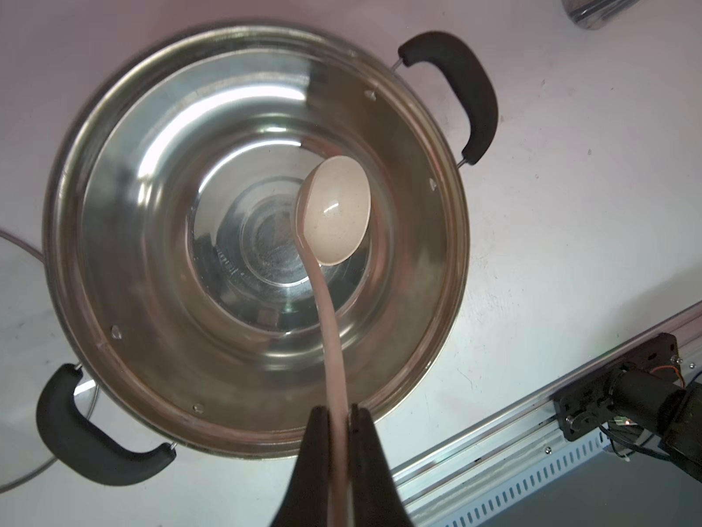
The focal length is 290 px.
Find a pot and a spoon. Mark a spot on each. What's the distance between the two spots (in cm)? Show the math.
Pot: at (197, 141), depth ≈ 22.6 cm
Spoon: at (331, 214), depth ≈ 26.8 cm
Difference in the image plane ≈ 11.2 cm
Depth difference = 26.8 − 22.6 = 4.2 cm
Total distance = √(difference in the image plane² + depth difference²) = √(11.2² + 4.2²) = 12.0 cm
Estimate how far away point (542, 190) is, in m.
0.352
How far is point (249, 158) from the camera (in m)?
0.271
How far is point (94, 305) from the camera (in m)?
0.186
